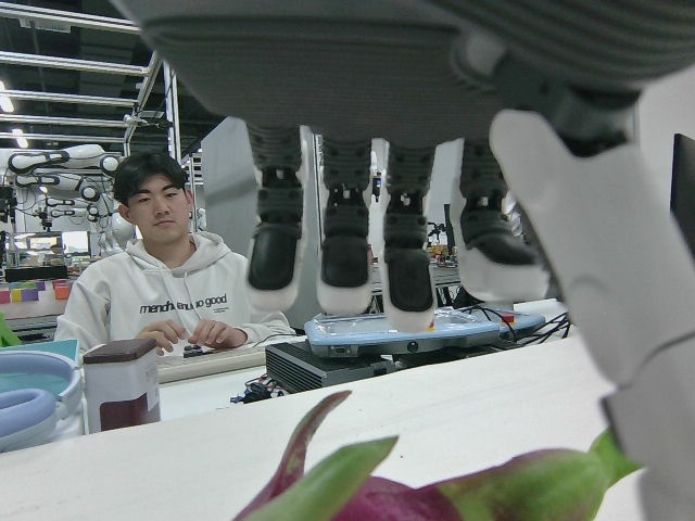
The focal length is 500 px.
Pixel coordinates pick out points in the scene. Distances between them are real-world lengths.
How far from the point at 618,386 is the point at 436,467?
12.54 inches

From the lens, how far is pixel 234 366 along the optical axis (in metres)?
0.991

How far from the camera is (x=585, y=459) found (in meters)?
0.177

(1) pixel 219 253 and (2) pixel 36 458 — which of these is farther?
(1) pixel 219 253

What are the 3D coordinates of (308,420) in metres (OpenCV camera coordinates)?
(-0.017, 0.069, 0.212)

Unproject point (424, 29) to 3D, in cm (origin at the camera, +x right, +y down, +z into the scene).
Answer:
(1.2, -3.7, 8.1)

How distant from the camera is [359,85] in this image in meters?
0.092

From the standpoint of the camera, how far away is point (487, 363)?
2.064 feet

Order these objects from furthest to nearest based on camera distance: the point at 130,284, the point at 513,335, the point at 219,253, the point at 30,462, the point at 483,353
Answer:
1. the point at 219,253
2. the point at 130,284
3. the point at 513,335
4. the point at 483,353
5. the point at 30,462

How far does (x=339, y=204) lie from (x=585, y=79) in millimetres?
119

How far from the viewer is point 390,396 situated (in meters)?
0.520

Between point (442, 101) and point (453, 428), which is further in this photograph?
point (453, 428)

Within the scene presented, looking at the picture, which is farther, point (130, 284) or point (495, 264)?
point (130, 284)

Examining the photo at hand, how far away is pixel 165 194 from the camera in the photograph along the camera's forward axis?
1.392 meters

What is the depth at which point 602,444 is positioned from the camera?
0.732 ft

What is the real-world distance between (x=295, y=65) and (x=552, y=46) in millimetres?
42

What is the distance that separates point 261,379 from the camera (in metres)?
0.889

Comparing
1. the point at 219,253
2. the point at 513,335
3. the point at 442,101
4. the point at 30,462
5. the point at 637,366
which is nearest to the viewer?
the point at 637,366

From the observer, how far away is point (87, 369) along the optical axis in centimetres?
55.5

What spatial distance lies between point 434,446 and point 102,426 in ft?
1.233

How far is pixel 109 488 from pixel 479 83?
38.2 cm

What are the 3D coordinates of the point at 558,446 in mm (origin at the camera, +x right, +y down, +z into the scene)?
(160, 144, 383)

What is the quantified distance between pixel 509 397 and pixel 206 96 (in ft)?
1.560
